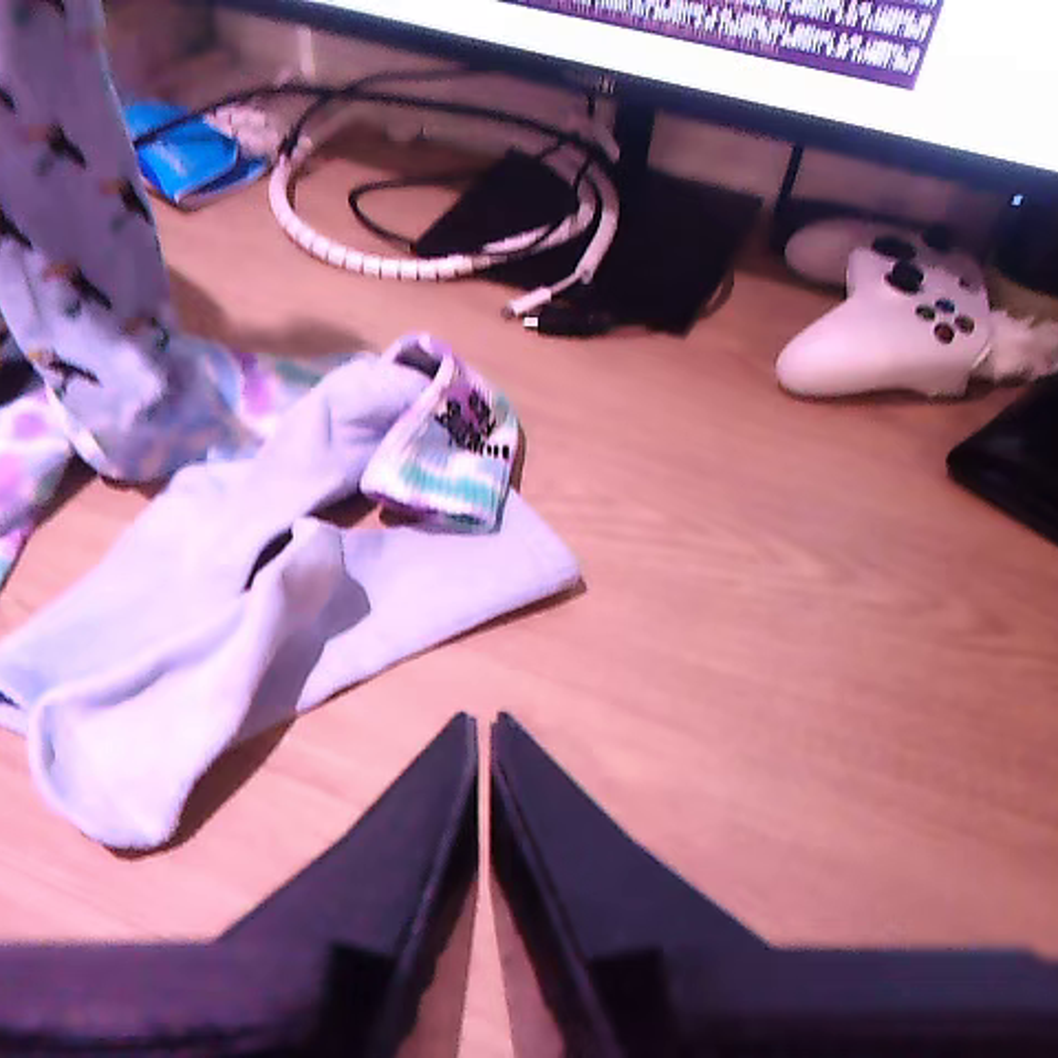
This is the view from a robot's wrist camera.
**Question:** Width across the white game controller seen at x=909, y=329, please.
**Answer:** 8.9cm

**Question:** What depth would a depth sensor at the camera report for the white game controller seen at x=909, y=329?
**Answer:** 51.3cm

